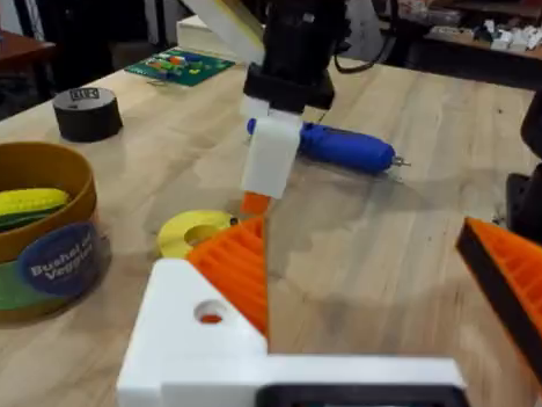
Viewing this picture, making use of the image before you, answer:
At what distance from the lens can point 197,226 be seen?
42.6 centimetres

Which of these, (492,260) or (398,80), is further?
(398,80)

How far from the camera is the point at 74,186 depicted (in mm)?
390

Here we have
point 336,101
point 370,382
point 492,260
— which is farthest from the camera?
point 336,101

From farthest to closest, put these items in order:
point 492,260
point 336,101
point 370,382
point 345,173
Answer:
point 336,101
point 345,173
point 492,260
point 370,382

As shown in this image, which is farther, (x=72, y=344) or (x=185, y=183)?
(x=185, y=183)

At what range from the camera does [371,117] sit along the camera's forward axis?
702 mm

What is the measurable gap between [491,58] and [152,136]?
1.411 m

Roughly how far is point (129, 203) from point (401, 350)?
0.322 m

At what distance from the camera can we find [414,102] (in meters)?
0.769

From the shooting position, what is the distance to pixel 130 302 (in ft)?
1.185

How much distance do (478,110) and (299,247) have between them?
512 mm

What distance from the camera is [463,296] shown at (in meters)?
0.389

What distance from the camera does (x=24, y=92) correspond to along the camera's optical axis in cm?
298.6

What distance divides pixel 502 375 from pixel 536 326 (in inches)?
8.45

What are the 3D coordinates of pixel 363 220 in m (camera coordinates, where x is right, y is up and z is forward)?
(0.103, -0.019, 0.473)

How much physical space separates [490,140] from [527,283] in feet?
1.740

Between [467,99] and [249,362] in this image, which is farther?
[467,99]

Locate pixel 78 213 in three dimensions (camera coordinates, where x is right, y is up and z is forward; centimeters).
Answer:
(-14.6, -0.8, 31.6)

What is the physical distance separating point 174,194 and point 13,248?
224mm

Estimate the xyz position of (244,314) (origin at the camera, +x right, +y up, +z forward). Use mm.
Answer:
(-9, -37, 140)

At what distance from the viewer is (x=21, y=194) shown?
1.162 feet

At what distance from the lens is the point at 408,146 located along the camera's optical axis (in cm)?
62.7
